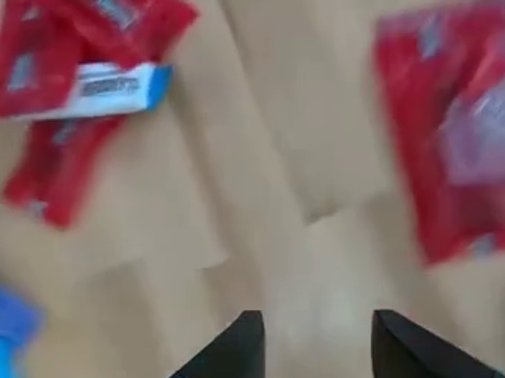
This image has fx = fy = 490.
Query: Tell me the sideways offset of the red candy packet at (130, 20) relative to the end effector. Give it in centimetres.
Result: 9.4 left
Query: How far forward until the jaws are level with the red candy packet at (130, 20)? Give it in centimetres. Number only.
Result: 19.5
